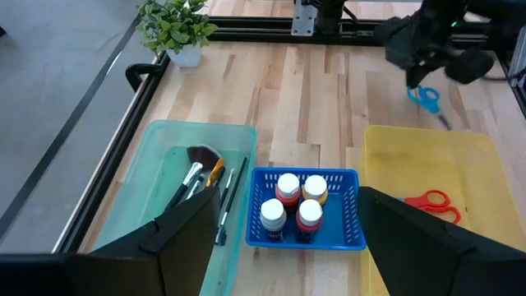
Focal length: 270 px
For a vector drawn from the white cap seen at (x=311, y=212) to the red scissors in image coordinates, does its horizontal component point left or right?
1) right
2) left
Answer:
1)
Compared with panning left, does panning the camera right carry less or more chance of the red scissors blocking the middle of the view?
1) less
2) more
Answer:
2)
